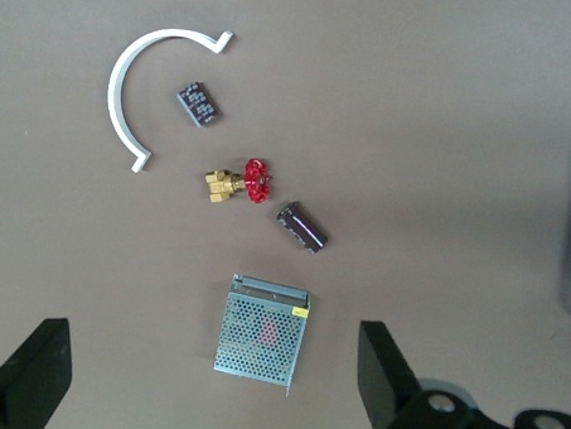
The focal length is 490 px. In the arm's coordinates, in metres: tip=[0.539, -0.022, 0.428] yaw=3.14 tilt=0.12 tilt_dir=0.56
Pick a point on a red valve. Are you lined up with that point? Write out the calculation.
Red valve: at (256, 177)
Spot straight below the gripper: (273, 159)
Gap right in the picture ≈ -0.017 m
Gap up in the picture ≈ -0.014 m
Picture right, in the arm's axes = (cos(yaw), sin(yaw)) = (cos(3.14), sin(3.14)) = (-1.000, 0.002)
Picture up, in the arm's axes = (-sin(yaw), cos(yaw)) = (-0.002, -1.000)
Move = gap right × picture right + gap up × picture up = -0.017 × (-1.000, 0.002) + (-0.014) × (-0.002, -1.000) = (0.017, 0.014) m
Goal = tip + move = (0.539, -0.022) + (0.017, 0.014) = (0.556, -0.008) m
Distance to move = √(0.017² + 0.014²) = 0.022 m
Lined up (within 0.02 m)? 0.022 ≥ 0.02, so no
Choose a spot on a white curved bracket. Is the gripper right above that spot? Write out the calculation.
White curved bracket: at (217, 44)
Spot straight below the gripper: (273, 159)
Gap right in the picture ≈ -0.060 m
Gap up in the picture ≈ 0.134 m
Picture right, in the arm's axes = (cos(yaw), sin(yaw)) = (cos(3.14), sin(3.14)) = (-1.000, 0.002)
Picture up, in the arm's axes = (-sin(yaw), cos(yaw)) = (-0.002, -1.000)
Move = gap right × picture right + gap up × picture up = -0.060 × (-1.000, 0.002) + 0.134 × (-0.002, -1.000) = (0.060, -0.134) m
Goal = tip + move = (0.539, -0.022) + (0.060, -0.134) = (0.599, -0.156) m
Distance to move = √(0.060² + (-0.134)²) = 0.147 m
Lined up (within 0.02 m)? 0.147 ≥ 0.02, so no
